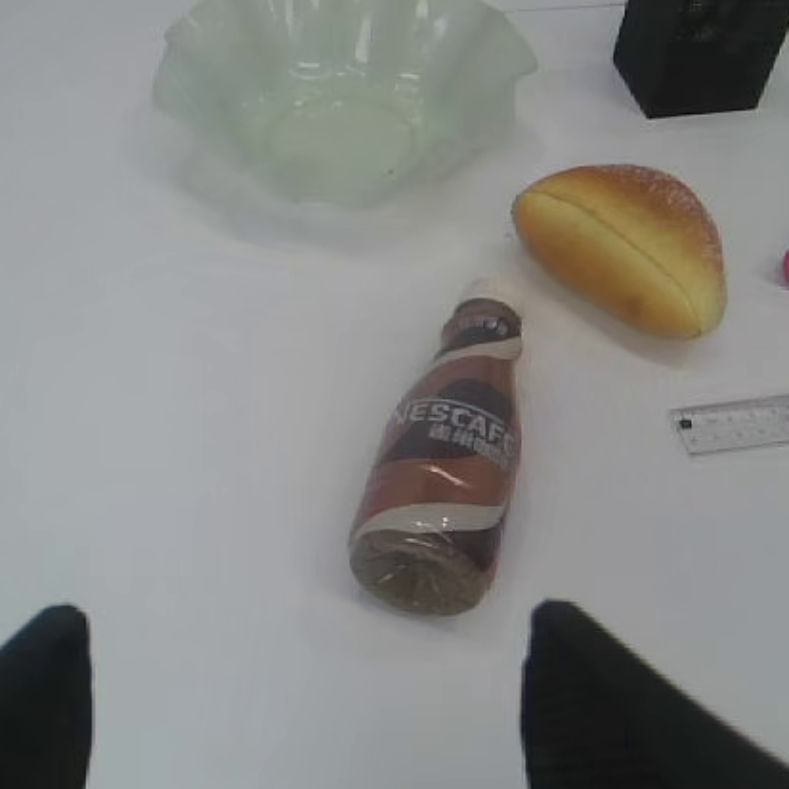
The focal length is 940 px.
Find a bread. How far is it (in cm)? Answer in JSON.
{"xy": [621, 234], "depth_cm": 44.7}
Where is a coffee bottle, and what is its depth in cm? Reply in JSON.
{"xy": [430, 520], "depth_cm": 34.8}
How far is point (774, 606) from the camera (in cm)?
38.4
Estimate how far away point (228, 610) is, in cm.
39.0
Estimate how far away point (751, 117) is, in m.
0.59
